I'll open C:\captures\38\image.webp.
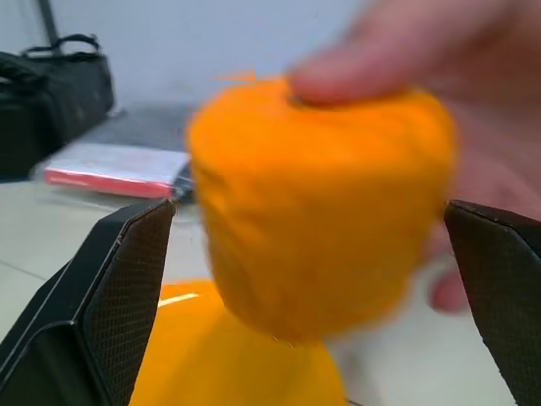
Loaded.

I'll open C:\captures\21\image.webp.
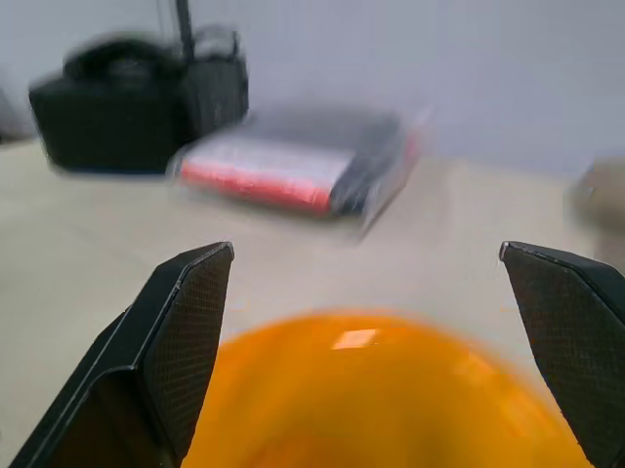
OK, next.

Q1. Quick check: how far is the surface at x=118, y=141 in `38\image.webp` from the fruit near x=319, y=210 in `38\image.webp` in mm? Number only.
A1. 461

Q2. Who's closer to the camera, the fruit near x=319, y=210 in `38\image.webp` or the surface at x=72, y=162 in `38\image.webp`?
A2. fruit near x=319, y=210 in `38\image.webp`

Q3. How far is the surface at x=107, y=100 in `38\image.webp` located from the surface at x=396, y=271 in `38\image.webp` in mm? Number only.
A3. 729

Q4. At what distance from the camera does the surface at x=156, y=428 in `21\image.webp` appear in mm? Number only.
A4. 62

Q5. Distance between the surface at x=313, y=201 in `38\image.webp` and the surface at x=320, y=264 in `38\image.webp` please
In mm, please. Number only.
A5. 18

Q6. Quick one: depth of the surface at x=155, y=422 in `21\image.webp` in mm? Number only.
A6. 61

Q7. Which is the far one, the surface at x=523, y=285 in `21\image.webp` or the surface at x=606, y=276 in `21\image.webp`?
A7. surface at x=523, y=285 in `21\image.webp`

